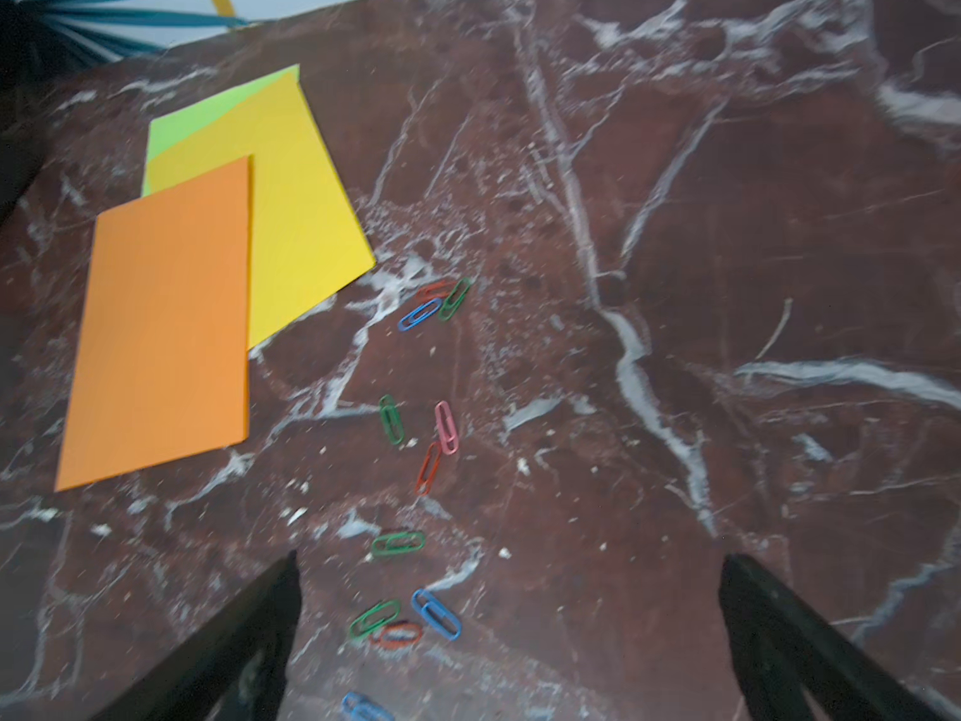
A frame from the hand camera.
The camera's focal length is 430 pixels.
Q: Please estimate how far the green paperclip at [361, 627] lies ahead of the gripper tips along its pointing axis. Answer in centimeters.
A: The green paperclip at [361, 627] is 7 cm ahead.
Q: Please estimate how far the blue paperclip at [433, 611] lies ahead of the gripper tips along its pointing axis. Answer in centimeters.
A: The blue paperclip at [433, 611] is 7 cm ahead.
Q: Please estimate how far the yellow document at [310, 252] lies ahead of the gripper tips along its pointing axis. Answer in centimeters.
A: The yellow document at [310, 252] is 23 cm ahead.
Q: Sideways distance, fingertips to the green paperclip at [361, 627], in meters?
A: 0.08 m left, more or less.
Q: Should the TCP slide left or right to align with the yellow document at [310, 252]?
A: Left for the yellow document at [310, 252].
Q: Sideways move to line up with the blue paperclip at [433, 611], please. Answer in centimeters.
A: From here, 4 cm left.
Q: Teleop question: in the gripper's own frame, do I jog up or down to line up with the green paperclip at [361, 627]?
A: It's down in the gripper's frame.
